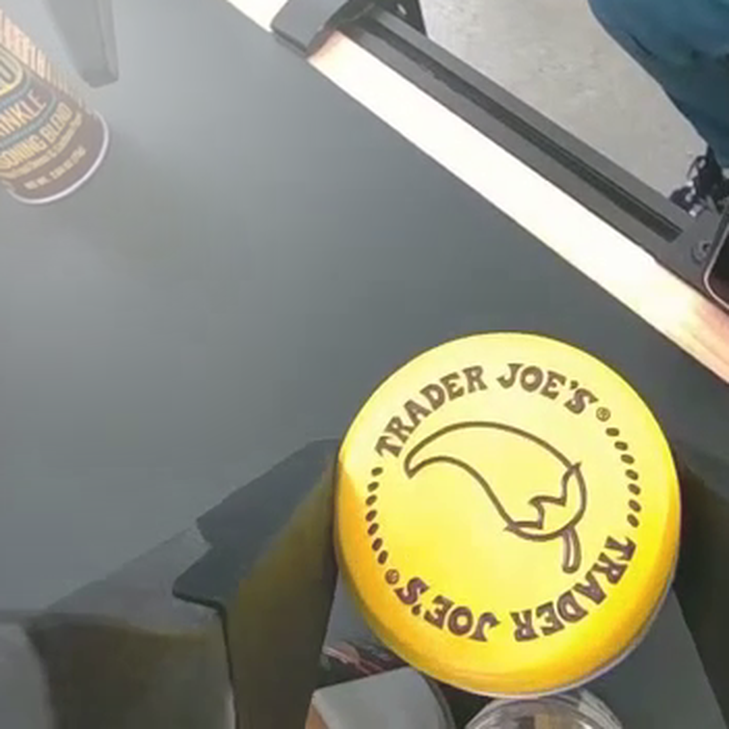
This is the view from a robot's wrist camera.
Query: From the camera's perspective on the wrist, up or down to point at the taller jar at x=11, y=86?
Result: up
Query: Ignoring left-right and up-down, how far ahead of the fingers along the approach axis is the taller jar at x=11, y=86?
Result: 0.158 m
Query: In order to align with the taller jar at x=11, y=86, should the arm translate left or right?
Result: left
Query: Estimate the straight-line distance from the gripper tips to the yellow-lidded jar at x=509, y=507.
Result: 0.021 m
